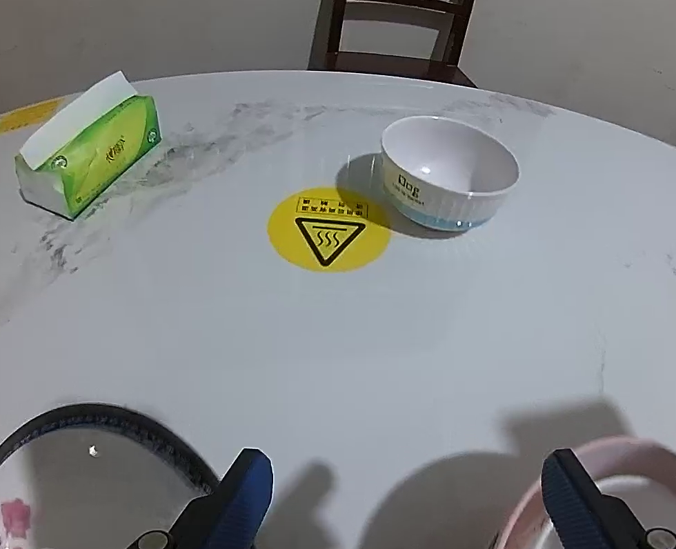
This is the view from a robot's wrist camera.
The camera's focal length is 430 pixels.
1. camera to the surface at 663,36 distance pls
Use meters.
I'd estimate 0.917 m.
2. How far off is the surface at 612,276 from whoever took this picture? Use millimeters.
Roughly 333 mm from the viewpoint.
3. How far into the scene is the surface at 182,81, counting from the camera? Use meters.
Approximately 0.522 m.
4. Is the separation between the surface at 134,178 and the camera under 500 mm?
yes
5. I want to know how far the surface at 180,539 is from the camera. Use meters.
It's about 0.067 m away.
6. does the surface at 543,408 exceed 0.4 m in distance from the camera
no
